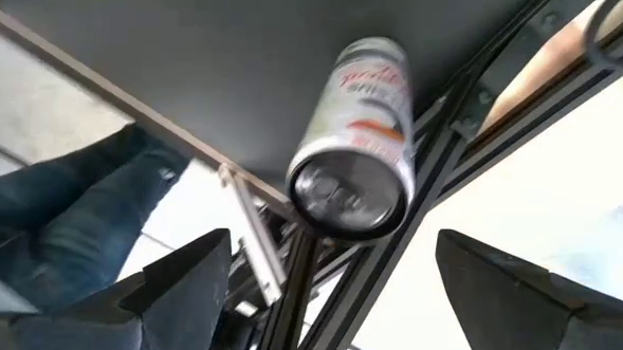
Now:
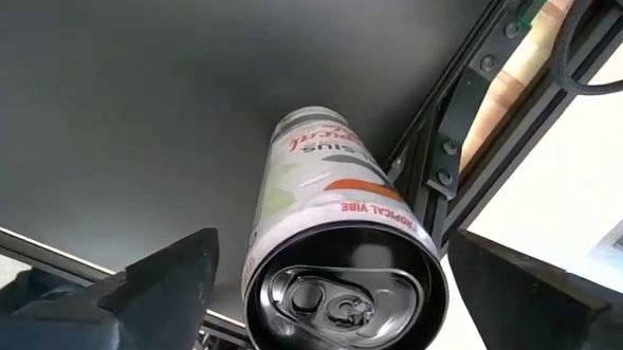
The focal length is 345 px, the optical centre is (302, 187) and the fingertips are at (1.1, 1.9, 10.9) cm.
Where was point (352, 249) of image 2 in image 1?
[356, 166]
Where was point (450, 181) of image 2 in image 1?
[472, 127]
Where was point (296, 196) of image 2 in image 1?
[330, 125]
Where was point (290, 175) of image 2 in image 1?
[333, 106]
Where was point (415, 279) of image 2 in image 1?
[391, 194]
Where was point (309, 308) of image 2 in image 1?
[324, 195]
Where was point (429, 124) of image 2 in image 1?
[476, 71]
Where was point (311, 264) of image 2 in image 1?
[331, 169]
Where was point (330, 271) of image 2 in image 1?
[341, 175]
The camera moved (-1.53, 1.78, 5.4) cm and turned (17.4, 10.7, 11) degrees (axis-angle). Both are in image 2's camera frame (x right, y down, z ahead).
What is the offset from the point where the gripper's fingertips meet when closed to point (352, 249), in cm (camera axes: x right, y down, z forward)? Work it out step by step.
Match in image 1: (356, 166)
Lens distortion: small
Corrected for the turn = (356, 166) rotated by (-17.4, -10.7, -11) degrees = (297, 268)
Parallax in x = 297 - 352 = -55 px
Pixels from centre = 297 - 302 = -5 px
Depth = (focal length * move right - pixels from centre * move ahead) / parallax = (345 * (-1.53) - (-5) * 5.4) / (-55) = (-527.85 - (-27)) / (-55) = -500.85 / (-55) = 9.1 cm
Right of the camera = (x - centre x) * depth / focal length = (352 - 302) * 9.1 / 345 = 1.3 cm
Down from the camera = (y - centre y) * depth / focal length = (249 - 187) * 9.1 / 345 = 1.6 cm
From the fingertips = (right, down, depth) - fingertips = (1.3, 1.6, 9.1) - (1.1, 1.9, 10.9) = (0.2, -0.3, -1.8) cm
Between the fingers? yes
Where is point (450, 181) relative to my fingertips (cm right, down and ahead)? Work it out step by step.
Match in image 1: (472, 127)
Lens distortion: small
Corrected for the turn = (472, 127) rotated by (-17.4, -10.7, -11) degrees = (392, 210)
Parallax in x = 392 - 450 = -58 px
Pixels from centre = 392 - 302 = 90 px
Depth = (focal length * move right - pixels from centre * move ahead) / parallax = (345 * (-1.53) - 90 * 5.4) / (-58) = (-527.85 - 486) / (-58) = -1013.85 / (-58) = 17.5 cm
Right of the camera = (x - centre x) * depth / focal length = (450 - 302) * 17.5 / 345 = 7.5 cm
Down from the camera = (y - centre y) * depth / focal length = (181 - 187) * 17.5 / 345 = -0.3 cm
From the fingertips = (right, down, depth) - fingertips = (7.5, -0.3, 17.5) - (1.1, 1.9, 10.9) = (6.4, -2.2, 6.6) cm
Between the fingers? no
